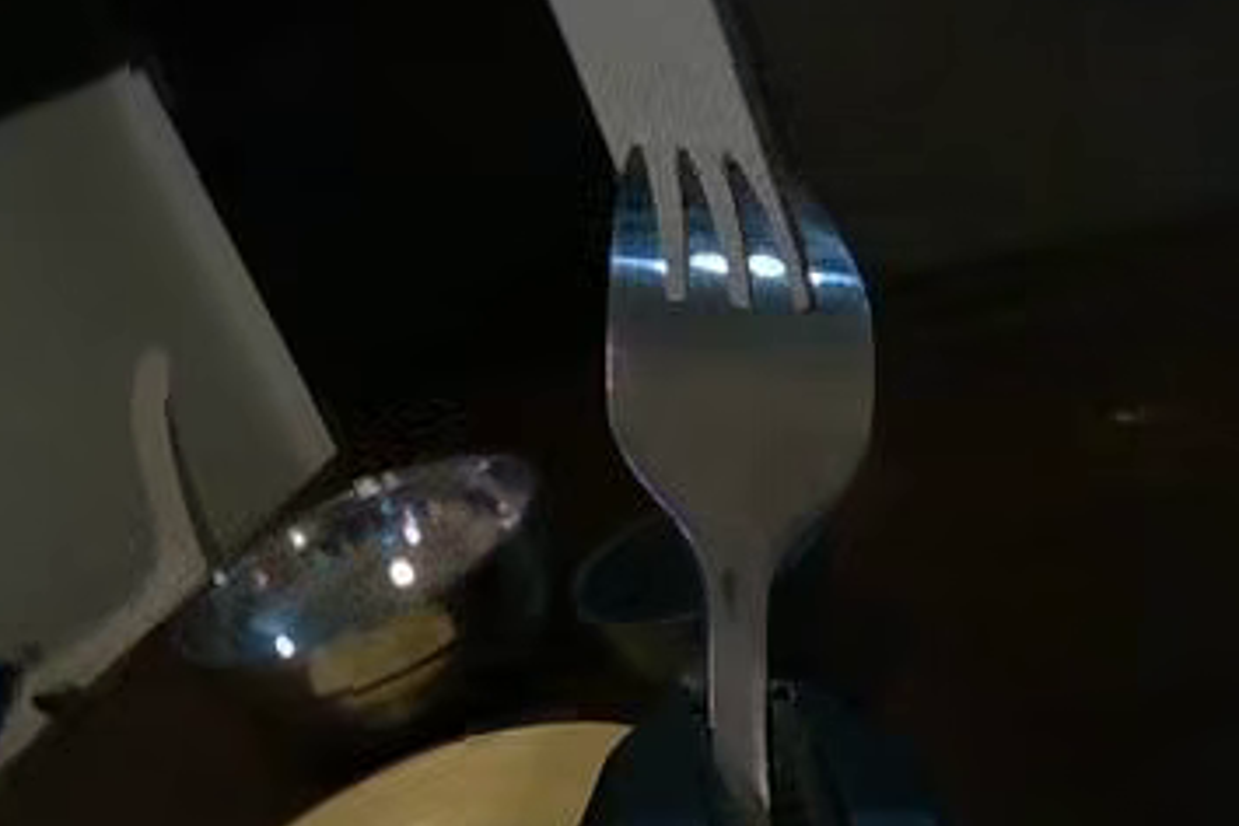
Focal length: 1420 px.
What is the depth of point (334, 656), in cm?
53.4
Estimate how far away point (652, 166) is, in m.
0.136
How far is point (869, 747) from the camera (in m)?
0.092
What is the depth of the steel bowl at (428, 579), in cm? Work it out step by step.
Actual size ≈ 13.4 cm
Opposite edges: (233, 682), (537, 523)
Apparent size = √((537 − 233)² + (682 − 523)²) = 343 px
Depth = focal length × actual size ÷ apparent size = 1420 × 13.4 ÷ 343 = 55.5 cm
